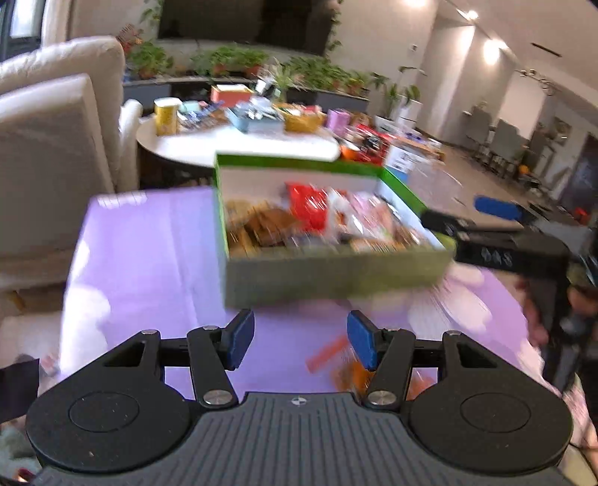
A string stretched from the point at (161, 64) to the purple cloth at (149, 261) would measure 216 centimeters.
A string stretched from the point at (349, 92) to the point at (335, 253) would measure 278 centimeters.
A string stretched from the point at (353, 163) to the point at (378, 78) would measure 281 centimeters.
A string stretched from the point at (524, 178) to the point at (255, 17) would measure 492 centimeters.
Measured from the camera, the farther of the point at (335, 253) and the purple cloth at (149, 261) is the purple cloth at (149, 261).
